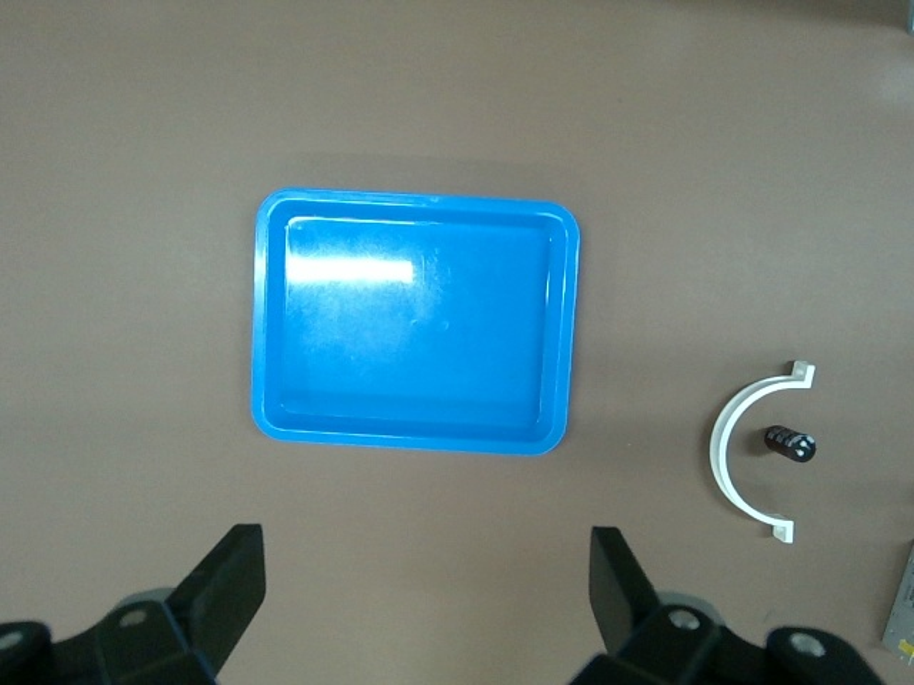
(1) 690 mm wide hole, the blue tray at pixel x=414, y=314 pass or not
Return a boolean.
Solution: true
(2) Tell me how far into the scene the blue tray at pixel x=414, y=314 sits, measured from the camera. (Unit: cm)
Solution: about 60.2 cm
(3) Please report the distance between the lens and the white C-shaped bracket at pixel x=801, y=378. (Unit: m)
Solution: about 0.586 m
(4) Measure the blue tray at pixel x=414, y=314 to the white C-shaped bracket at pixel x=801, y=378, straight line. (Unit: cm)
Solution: about 42.0 cm
